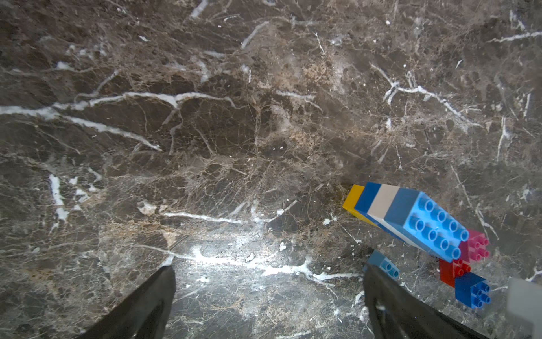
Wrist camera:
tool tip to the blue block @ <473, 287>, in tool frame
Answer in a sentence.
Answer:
The blue block @ <473, 287> is 284 millimeters to the right, 166 millimeters down and 102 millimeters forward.
